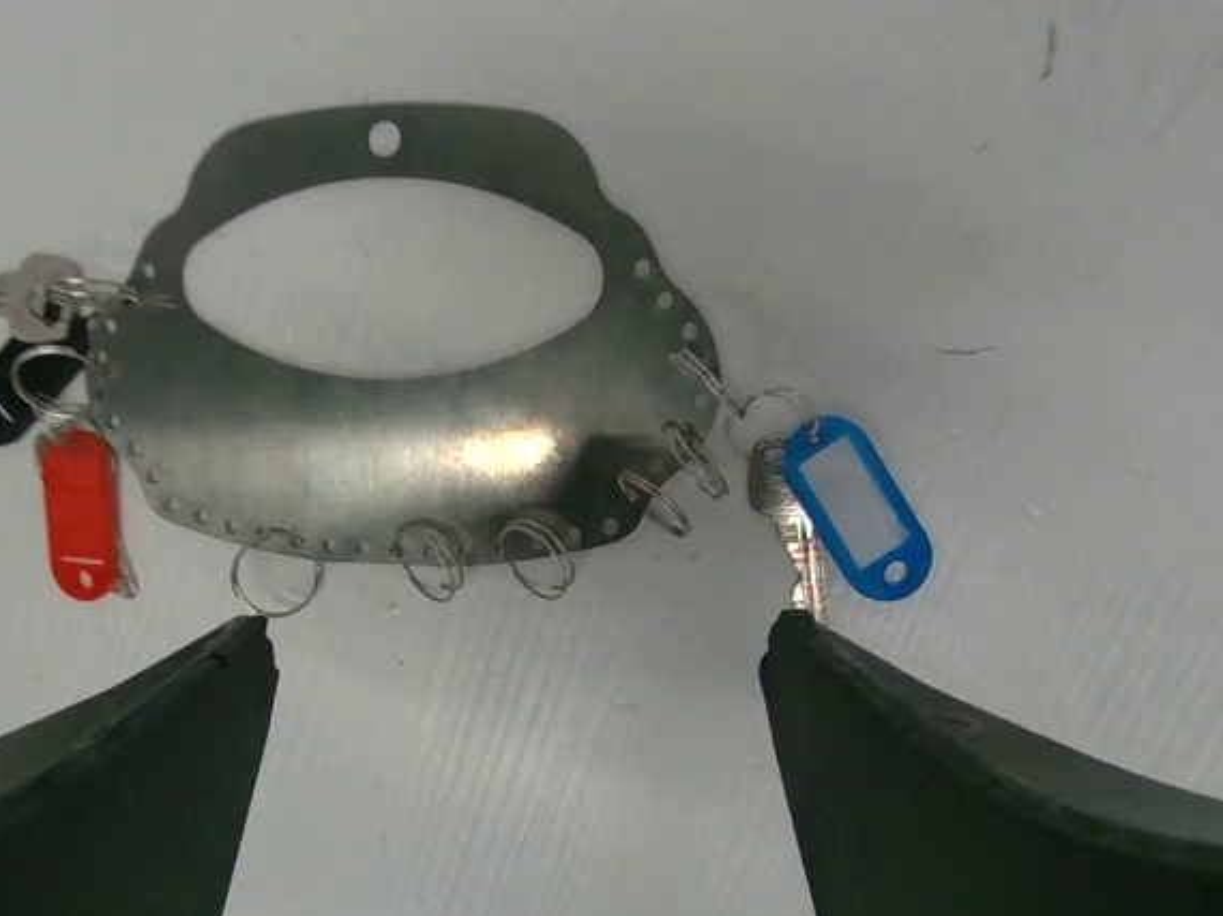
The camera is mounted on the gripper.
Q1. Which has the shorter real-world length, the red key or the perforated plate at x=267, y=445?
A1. The red key.

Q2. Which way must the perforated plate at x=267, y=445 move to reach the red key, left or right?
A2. Left.

